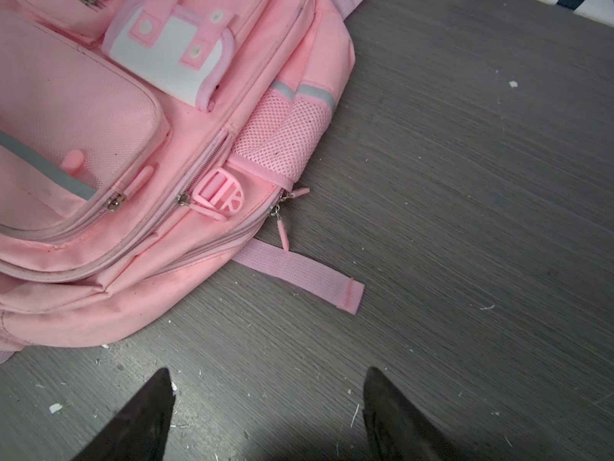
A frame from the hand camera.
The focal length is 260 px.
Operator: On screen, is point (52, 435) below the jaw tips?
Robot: Yes.
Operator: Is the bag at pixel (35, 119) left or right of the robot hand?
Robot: Left!
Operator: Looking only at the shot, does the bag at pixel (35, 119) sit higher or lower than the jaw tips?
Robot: In the shot, the bag at pixel (35, 119) appears higher than the jaw tips.
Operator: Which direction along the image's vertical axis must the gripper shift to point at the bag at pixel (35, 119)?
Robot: Shift up.
